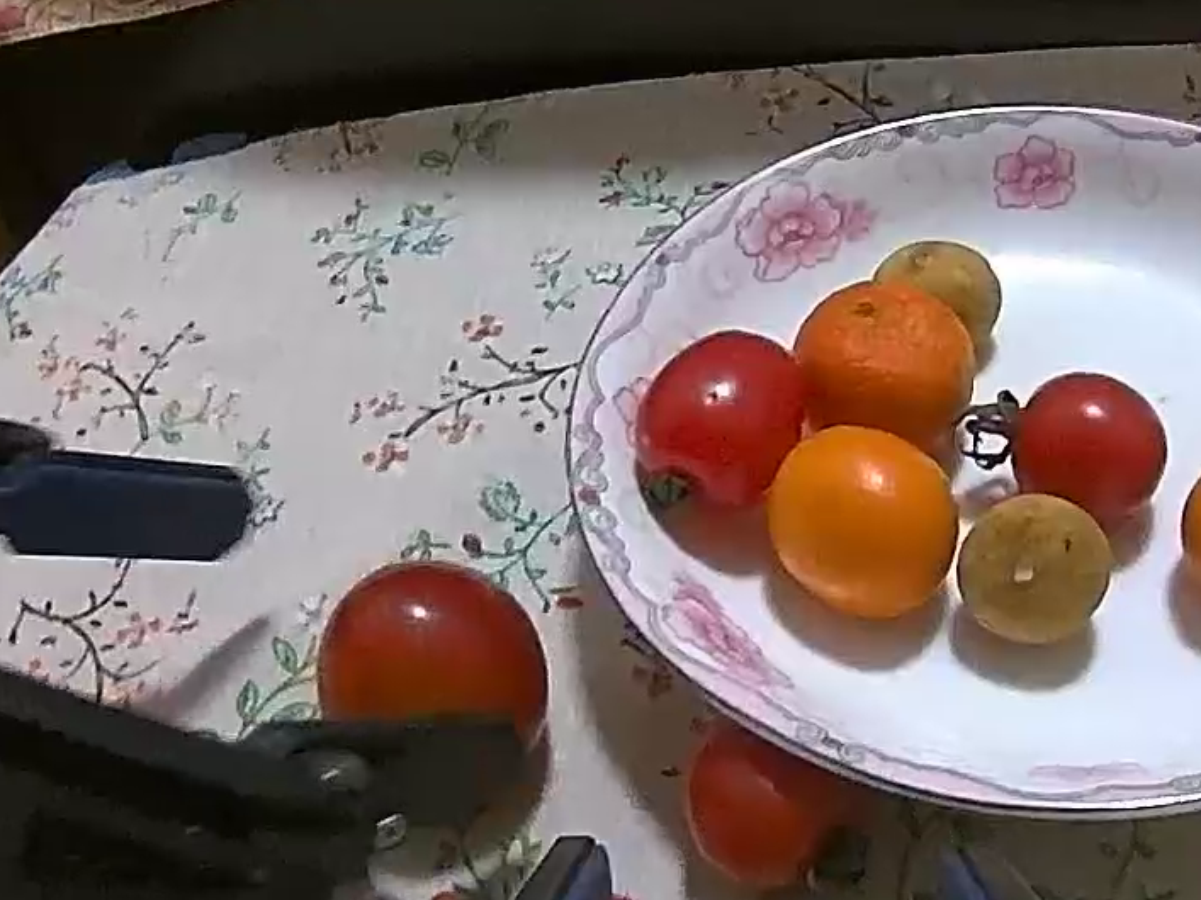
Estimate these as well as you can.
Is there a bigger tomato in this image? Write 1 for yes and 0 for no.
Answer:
1
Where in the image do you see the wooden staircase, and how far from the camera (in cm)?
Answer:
The camera can't see the wooden staircase from here.
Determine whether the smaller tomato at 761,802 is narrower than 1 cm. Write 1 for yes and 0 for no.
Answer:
0
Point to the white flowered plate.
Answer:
1135,216
